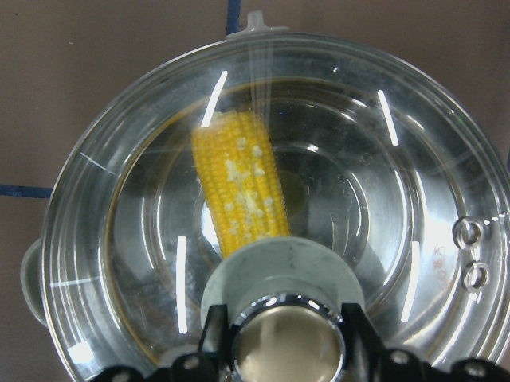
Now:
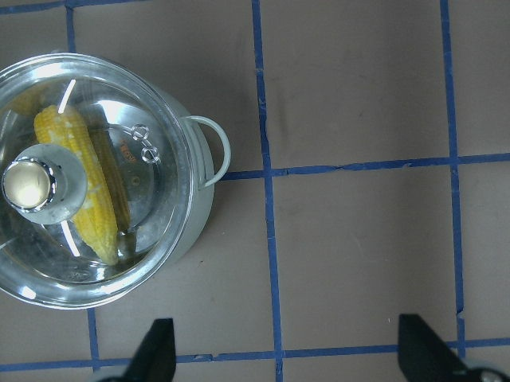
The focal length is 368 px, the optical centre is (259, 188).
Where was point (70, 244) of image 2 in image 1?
hidden
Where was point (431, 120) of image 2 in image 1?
out of view
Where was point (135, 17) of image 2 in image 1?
out of view
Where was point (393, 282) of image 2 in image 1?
out of view
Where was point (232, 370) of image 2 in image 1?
out of view
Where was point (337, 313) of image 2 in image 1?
out of view
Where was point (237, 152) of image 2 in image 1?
hidden
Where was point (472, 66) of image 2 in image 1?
out of view
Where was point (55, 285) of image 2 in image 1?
out of view
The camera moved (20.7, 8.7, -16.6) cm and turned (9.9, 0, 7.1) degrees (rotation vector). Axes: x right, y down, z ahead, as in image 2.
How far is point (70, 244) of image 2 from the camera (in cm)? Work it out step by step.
In image 1: hidden, so can't triangulate
Depth ≈ 41.1 cm
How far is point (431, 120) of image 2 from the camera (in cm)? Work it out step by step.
In image 1: out of view, so can't triangulate
Depth ≈ 46.8 cm
